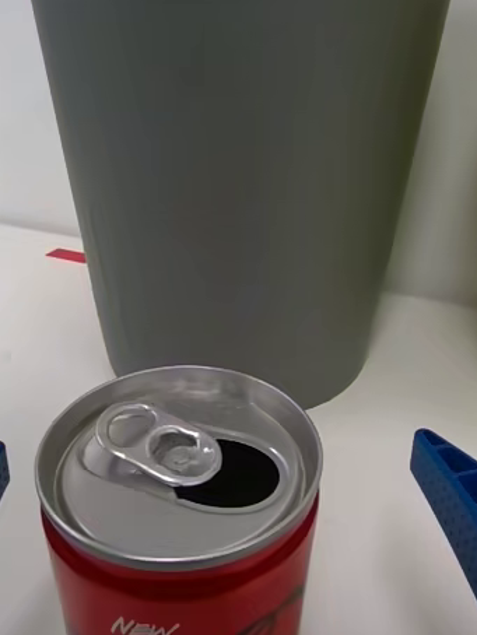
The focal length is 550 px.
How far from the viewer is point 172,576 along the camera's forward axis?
0.274 feet

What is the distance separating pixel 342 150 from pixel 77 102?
0.349ft

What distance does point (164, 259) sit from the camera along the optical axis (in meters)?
0.232

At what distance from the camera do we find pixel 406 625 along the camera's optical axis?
0.182 m

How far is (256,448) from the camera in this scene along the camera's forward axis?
105mm

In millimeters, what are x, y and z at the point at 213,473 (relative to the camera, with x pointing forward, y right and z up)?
(98, -5, -28)

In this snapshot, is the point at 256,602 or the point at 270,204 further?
the point at 270,204

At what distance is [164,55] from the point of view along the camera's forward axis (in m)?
0.183

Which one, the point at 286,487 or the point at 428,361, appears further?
the point at 428,361

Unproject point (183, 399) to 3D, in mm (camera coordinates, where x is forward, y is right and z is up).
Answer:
(118, -12, -17)

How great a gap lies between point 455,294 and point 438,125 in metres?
0.118

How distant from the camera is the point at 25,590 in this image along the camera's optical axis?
7.44 inches

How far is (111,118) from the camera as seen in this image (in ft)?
0.674

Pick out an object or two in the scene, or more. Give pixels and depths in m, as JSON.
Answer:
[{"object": "gray bin", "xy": [244, 109], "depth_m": 0.193}, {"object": "can", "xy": [182, 543], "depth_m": 0.085}]

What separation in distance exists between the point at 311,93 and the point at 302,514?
153 millimetres

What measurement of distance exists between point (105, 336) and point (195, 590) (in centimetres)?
22.6

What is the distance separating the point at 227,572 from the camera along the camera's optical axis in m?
0.085

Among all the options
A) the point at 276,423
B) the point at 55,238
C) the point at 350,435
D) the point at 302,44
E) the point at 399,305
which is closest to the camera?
the point at 276,423
